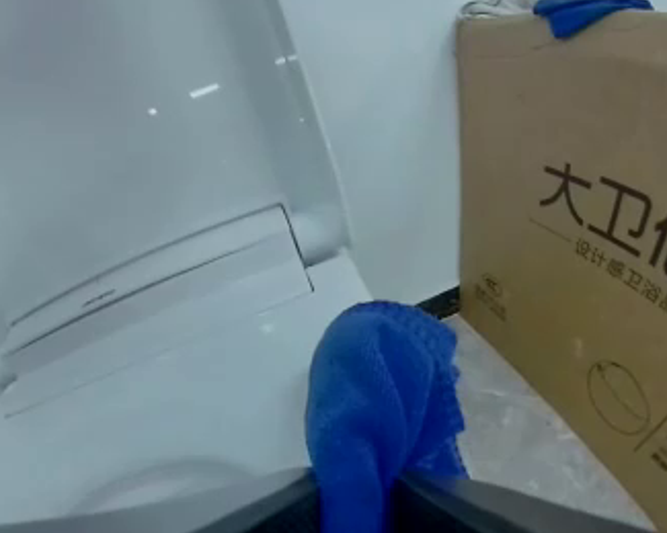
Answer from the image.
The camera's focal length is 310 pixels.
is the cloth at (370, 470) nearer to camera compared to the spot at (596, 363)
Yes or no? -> Yes.
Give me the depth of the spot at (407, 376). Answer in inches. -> 3.8 in.
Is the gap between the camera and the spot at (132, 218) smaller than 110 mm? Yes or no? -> No.
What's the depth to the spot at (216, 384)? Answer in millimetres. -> 176 mm.
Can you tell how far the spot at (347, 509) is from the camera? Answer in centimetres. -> 7.6 cm.
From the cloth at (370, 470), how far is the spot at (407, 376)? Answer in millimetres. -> 33 mm.
